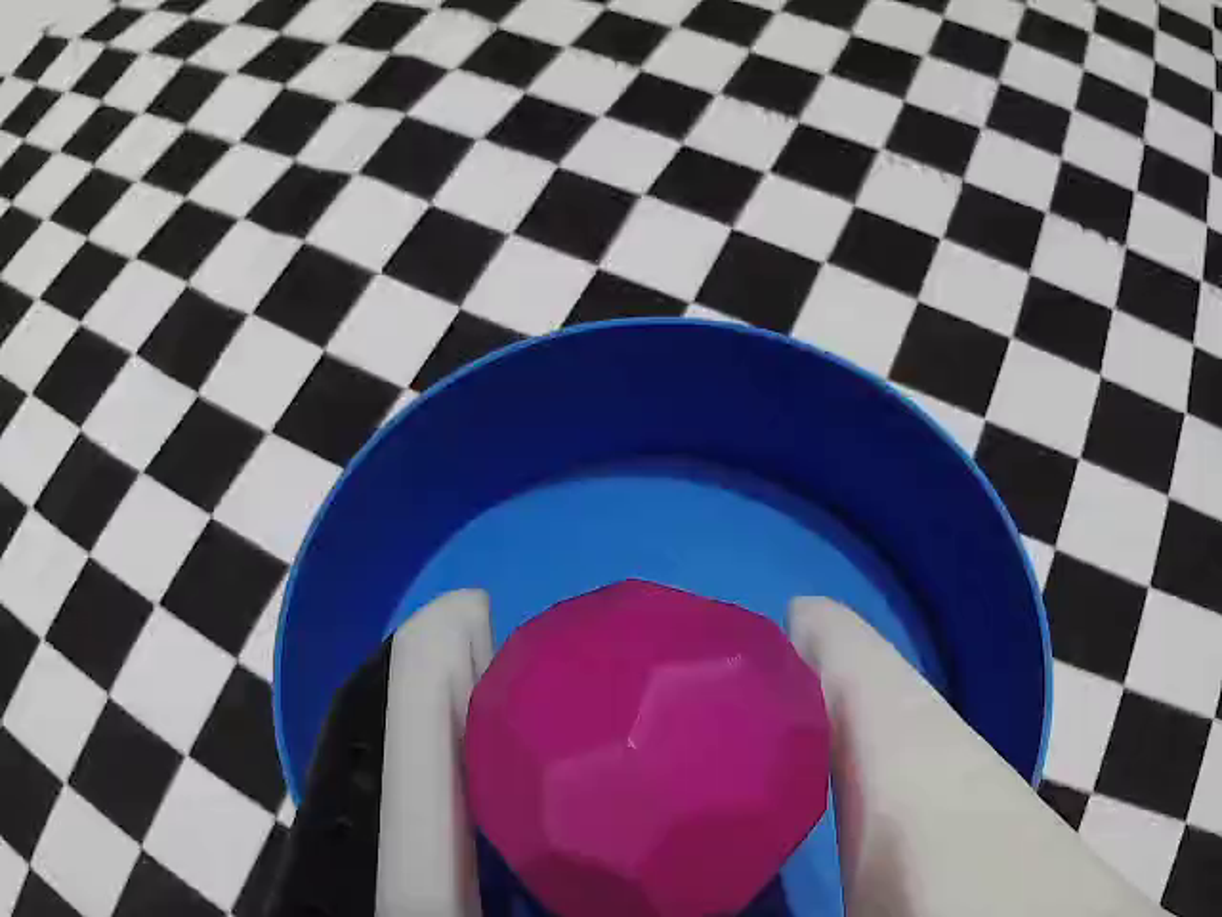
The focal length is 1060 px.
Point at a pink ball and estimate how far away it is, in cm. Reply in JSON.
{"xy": [646, 749], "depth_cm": 8.0}
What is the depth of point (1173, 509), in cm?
18.1
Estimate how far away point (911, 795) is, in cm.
8.2
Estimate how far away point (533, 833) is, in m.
0.081
